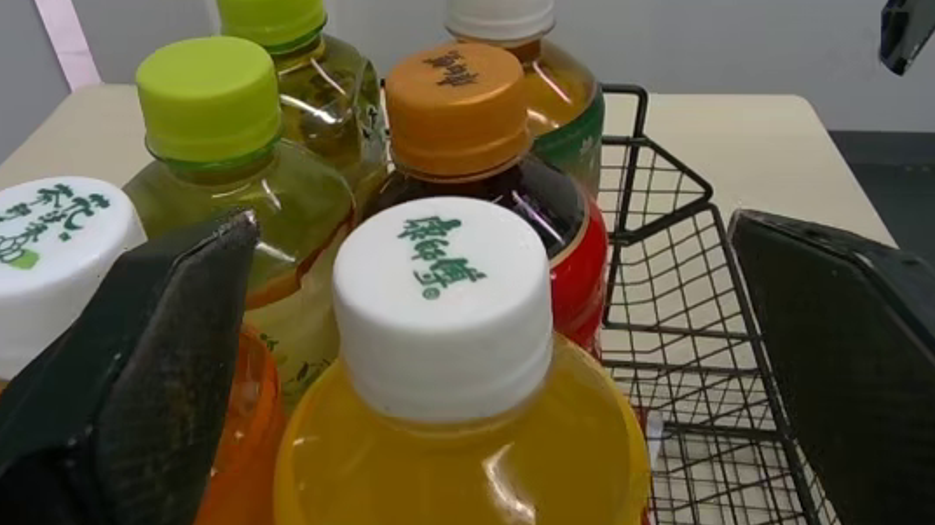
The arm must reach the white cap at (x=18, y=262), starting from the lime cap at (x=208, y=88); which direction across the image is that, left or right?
left
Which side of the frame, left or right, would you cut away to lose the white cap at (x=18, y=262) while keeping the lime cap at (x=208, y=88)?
left
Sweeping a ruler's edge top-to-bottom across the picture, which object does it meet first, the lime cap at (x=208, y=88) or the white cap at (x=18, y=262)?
the lime cap
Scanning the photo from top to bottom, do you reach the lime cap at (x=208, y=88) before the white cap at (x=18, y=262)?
yes
